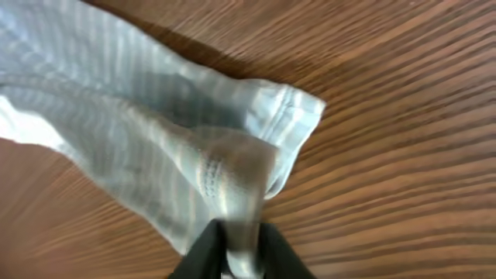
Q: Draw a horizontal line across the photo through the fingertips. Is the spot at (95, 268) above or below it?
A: below
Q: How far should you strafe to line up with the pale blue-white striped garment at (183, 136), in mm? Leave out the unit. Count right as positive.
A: -35
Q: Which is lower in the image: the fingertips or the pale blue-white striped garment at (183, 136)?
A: the fingertips
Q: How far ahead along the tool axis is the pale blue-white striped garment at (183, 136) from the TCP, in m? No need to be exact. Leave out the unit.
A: 0.06
